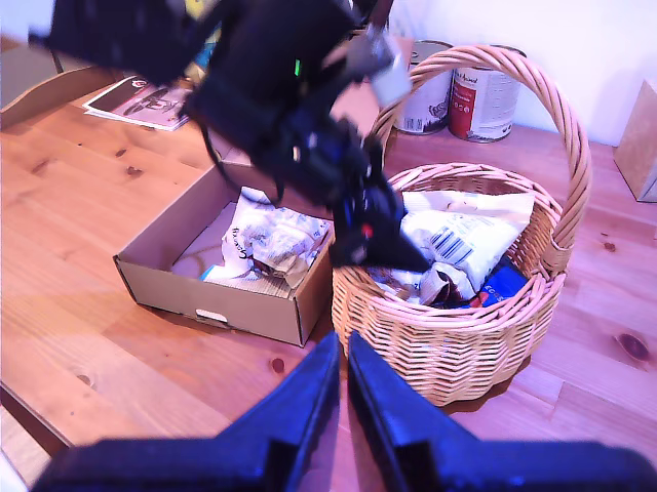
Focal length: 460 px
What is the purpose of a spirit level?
A spirit level is used to check whether a surface is perfectly horizontal or vertical.
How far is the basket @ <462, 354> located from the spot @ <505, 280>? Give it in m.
0.118
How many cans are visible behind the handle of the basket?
Two cans are visible behind the basket's handle.
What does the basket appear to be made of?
Woven wicker
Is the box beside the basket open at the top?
Yes, it is open.
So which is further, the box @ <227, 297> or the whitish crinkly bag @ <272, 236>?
whitish crinkly bag
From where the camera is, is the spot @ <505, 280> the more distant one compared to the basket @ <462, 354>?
Yes
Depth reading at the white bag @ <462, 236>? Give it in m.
0.364
